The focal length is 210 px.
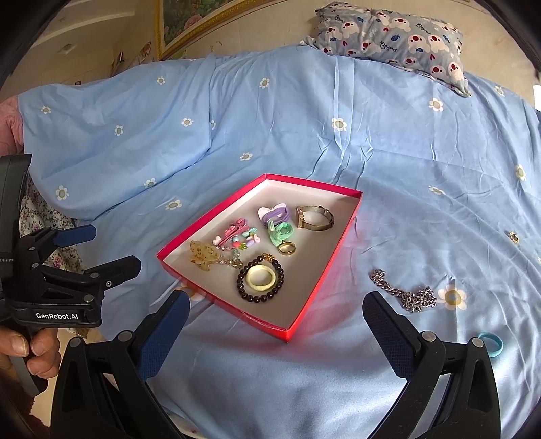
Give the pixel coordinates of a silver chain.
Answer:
(402,292)

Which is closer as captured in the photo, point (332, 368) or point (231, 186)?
point (332, 368)

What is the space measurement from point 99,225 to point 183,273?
1.452 feet

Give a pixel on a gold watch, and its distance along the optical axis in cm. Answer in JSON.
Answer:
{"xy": [314, 217], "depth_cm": 34.1}

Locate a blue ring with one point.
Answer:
[490,344]

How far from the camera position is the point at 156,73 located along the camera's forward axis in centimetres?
63.5

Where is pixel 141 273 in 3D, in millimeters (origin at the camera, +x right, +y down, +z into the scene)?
(-230, 73, 302)

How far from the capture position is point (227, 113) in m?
0.739

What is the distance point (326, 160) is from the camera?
1.801ft

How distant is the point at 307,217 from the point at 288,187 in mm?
110

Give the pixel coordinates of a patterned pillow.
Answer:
[392,36]

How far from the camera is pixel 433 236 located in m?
0.265

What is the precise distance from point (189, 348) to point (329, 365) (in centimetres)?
13.4

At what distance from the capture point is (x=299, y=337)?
0.582ft

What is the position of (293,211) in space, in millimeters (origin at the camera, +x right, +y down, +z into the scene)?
(34, -36, 363)

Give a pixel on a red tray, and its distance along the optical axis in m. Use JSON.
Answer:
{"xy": [305, 271], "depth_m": 0.249}

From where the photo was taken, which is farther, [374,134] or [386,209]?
[374,134]

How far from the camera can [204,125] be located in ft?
2.530

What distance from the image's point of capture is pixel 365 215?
34.5 centimetres

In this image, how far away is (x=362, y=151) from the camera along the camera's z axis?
1.680ft

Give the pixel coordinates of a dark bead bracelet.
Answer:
(260, 282)

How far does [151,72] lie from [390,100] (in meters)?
0.981

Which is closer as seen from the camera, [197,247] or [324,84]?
[197,247]
